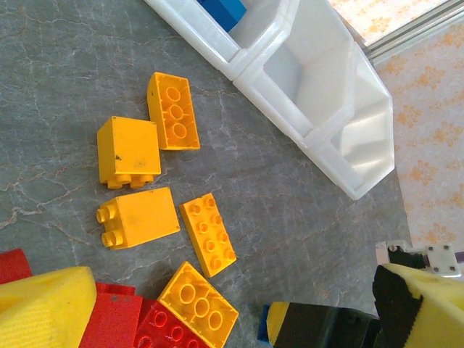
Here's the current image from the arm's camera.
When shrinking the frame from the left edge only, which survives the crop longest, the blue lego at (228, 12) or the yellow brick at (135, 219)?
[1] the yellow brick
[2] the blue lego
2
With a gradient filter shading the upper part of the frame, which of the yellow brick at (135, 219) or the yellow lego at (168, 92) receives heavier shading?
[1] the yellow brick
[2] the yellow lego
2
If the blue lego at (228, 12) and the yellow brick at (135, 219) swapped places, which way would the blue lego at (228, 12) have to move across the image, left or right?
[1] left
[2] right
1
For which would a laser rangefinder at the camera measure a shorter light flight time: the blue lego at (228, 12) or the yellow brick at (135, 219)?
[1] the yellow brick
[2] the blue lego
1
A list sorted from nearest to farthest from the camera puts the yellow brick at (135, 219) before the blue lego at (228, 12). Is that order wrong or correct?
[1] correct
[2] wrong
1
